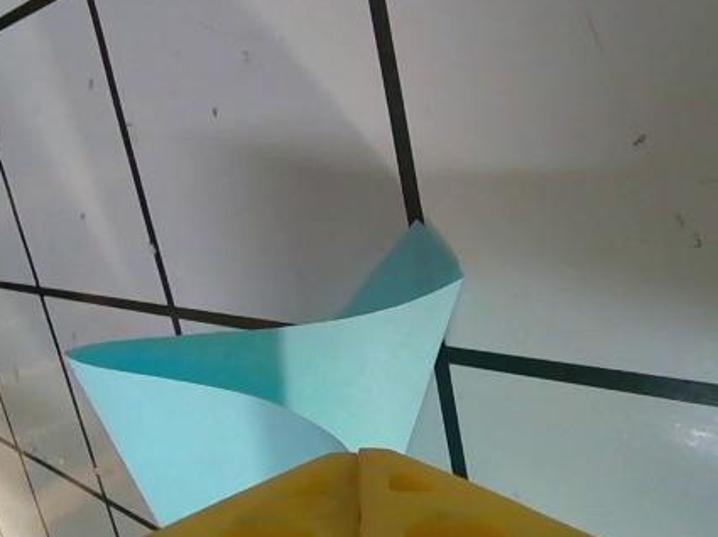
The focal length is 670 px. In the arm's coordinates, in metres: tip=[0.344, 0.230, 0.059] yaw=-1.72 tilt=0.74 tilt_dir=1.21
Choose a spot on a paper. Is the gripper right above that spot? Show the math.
Paper: pixel (210, 412)
Where the gripper would land: (521, 361)
Gap right in the picture ~ -0.038 m
Gap up in the picture ~ -0.005 m
Picture right, in the arm's axes = (cos(yaw), sin(yaw)) = (cos(-1.72), sin(-1.72)) = (-0.149, -0.989)
Picture up, in the arm's axes = (-sin(yaw), cos(yaw)) = (0.989, -0.149)
Move = gap right * picture right + gap up * picture up = -0.038 * (-0.149, -0.989) + (-0.005) * (0.989, -0.149) = (0.001, 0.038) m
New position = tip + move = (0.344, 0.230) + (0.001, 0.038) = (0.345, 0.268) m
Distance to move = sqrt(0.001**2 + 0.038**2) = 0.038 m
Lined up (within 0.02 m)? 0.038 >= 0.02, so no
